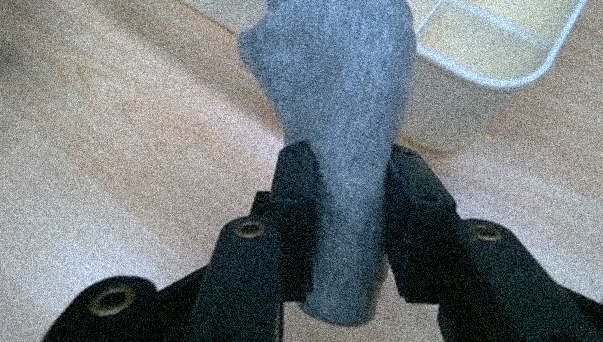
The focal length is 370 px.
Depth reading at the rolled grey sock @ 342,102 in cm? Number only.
8.6
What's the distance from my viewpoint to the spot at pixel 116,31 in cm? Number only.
25.9
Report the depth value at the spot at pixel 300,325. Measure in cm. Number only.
18.1
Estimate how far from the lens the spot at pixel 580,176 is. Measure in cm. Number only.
20.3
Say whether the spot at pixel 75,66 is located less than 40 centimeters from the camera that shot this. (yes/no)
Yes.
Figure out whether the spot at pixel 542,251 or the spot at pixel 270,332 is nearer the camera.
spot at pixel 270,332
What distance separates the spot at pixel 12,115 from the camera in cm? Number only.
23.5
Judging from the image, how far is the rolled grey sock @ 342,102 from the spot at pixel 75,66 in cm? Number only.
23.4
